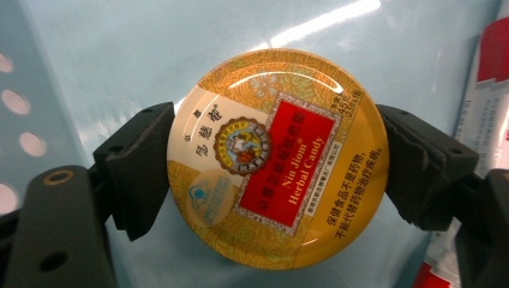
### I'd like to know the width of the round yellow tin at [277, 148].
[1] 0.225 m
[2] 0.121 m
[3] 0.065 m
[3]

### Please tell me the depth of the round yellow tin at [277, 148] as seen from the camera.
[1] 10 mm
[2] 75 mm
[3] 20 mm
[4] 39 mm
[2]

